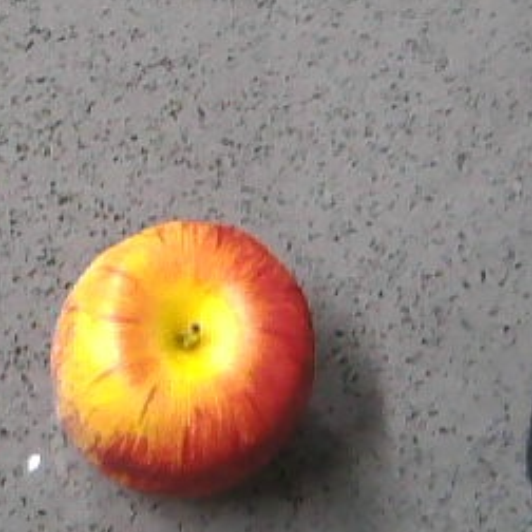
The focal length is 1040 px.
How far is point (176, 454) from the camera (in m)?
0.26
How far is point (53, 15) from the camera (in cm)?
39.6
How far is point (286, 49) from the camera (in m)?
0.40
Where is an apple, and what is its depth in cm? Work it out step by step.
Location: (184, 330)
Edges: (182, 220), (182, 495)
Size in the image = 495 - 220 = 275 px
Actual size ≈ 7.1 cm
Depth = focal length · actual size / size in the image = 1040 · 7.1 / 275 = 26.9 cm
